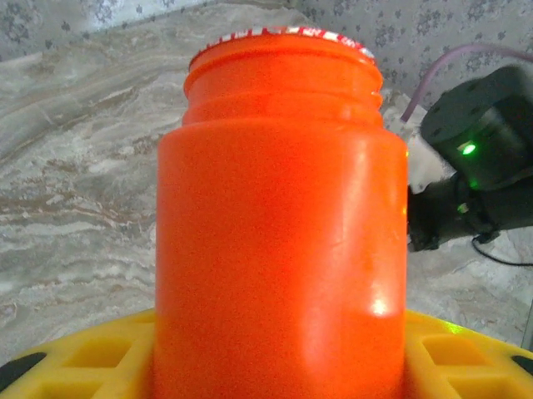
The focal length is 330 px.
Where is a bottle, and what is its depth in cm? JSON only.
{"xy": [279, 233], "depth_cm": 5.1}
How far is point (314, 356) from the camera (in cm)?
5.2
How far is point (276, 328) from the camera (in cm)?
5.1
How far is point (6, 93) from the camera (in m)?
0.377
